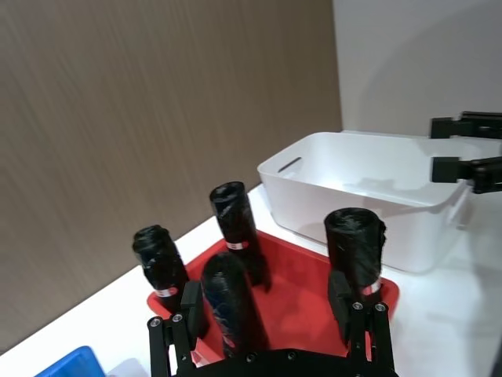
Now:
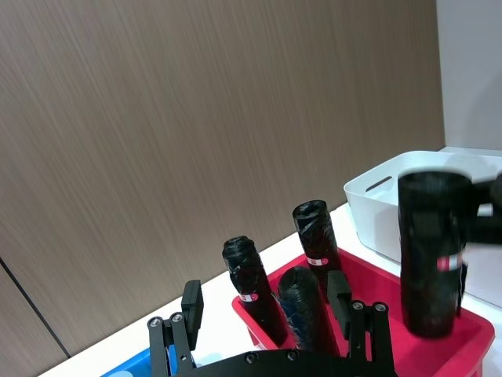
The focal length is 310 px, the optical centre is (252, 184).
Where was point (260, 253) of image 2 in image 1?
[176, 242]
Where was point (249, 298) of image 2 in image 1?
[167, 293]
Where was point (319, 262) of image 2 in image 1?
[239, 246]
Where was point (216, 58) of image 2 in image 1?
[112, 23]
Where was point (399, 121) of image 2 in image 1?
[305, 104]
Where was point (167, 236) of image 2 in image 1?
[61, 233]
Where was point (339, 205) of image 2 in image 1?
[254, 186]
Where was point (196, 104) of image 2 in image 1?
[90, 77]
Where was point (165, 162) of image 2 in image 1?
[52, 145]
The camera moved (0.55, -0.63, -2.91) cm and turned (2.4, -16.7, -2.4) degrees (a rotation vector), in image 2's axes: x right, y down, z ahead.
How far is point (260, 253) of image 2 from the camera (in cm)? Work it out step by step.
Same point in image 1: (176, 242)
Lens distortion: small
With the camera's turn undone = (176, 242) rotated by (-2.4, 16.7, 2.4) degrees = (265, 252)
Shift in x = 265 − 260 = 5 px, too small to triangulate
Depth ≈ 64.6 cm
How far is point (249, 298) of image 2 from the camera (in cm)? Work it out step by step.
Same point in image 1: (167, 293)
Lens distortion: small
With the camera's turn undone = (167, 293) rotated by (-2.4, 16.7, 2.4) degrees = (254, 302)
Shift in x = 254 − 249 = 5 px, too small to triangulate
Depth ≈ 38.0 cm
